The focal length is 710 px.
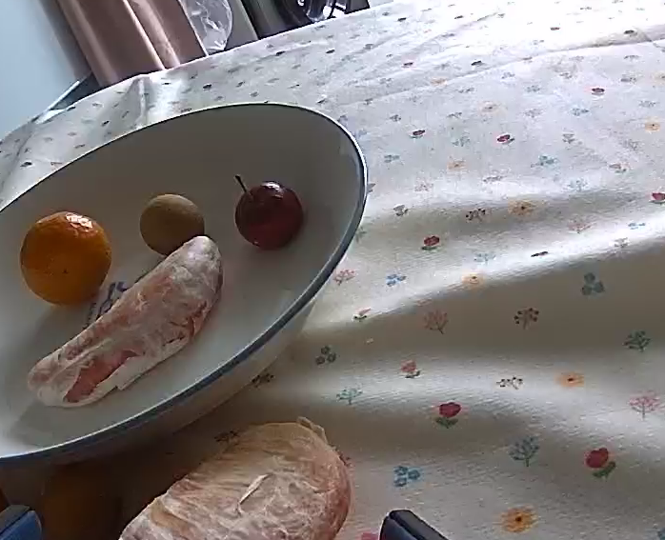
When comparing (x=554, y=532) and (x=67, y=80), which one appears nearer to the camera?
(x=554, y=532)

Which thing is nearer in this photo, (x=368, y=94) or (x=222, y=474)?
(x=222, y=474)

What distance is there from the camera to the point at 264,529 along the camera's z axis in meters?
0.144

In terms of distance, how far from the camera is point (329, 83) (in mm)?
404

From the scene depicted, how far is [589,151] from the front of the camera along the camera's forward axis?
271mm

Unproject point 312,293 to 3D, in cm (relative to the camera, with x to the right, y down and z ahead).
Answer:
(-0.5, 0.6, 19.4)

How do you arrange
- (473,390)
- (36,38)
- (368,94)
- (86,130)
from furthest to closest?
(36,38) → (86,130) → (368,94) → (473,390)

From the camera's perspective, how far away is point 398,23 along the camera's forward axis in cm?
45.6

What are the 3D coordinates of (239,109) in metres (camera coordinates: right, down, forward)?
(-0.040, -0.073, 0.314)

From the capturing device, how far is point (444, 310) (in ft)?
0.728

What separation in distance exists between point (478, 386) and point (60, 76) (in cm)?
115.9

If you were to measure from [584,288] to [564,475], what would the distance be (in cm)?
6.3

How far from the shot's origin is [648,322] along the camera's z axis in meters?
0.196

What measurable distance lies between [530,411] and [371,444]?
1.78 inches

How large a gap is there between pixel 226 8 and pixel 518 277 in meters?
1.463

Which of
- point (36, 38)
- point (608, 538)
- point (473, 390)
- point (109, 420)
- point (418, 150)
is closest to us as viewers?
point (608, 538)

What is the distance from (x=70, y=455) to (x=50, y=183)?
190 millimetres

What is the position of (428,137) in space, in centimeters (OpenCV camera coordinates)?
(4.4, -6.0, 31.9)

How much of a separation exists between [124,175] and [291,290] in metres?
0.128

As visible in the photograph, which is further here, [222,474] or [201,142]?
[201,142]

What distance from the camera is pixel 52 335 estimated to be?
0.280 meters

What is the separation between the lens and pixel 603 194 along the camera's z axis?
0.811ft

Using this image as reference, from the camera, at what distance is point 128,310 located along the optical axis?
0.236 m
